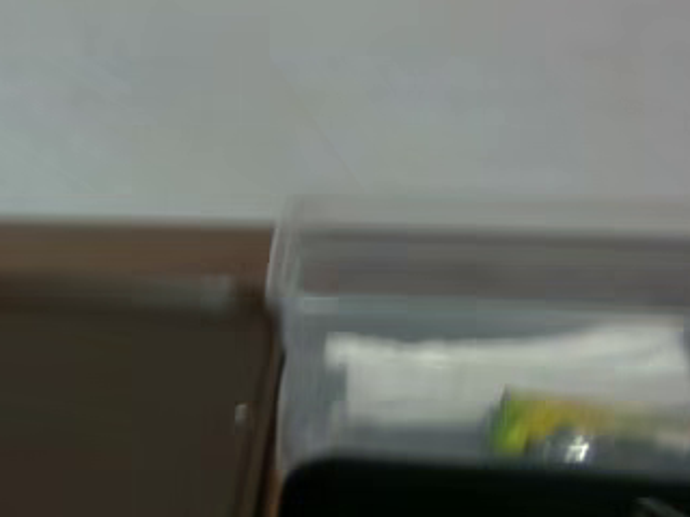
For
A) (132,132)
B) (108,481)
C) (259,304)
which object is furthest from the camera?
(132,132)

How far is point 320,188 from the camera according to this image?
2.008 feet

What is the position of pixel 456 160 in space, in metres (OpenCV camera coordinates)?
(0.090, -0.081, 0.602)

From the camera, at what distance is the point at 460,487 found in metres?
0.301

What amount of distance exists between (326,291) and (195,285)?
115 millimetres

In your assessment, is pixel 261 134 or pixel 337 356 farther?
pixel 261 134

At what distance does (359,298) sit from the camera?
0.441 m

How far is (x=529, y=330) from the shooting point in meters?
0.449

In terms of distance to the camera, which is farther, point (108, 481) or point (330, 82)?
point (330, 82)

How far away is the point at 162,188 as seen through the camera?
0.609 metres

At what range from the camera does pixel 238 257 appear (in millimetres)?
566

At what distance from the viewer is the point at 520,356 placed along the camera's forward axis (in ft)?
1.344

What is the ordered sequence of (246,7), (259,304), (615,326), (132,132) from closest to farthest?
(615,326), (259,304), (246,7), (132,132)

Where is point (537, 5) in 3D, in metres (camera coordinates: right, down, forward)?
(0.141, -0.188, 0.553)

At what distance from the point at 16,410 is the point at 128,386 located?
6.4 cm

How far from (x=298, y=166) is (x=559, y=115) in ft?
0.699

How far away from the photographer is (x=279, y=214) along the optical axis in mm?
621

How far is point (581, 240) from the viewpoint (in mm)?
435

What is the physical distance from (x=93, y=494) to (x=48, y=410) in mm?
78

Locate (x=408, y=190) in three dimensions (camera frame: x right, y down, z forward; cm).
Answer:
(5.2, -5.7, 61.4)

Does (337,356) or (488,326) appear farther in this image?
(488,326)

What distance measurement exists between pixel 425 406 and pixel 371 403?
0.094 ft

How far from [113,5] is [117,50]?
0.034m
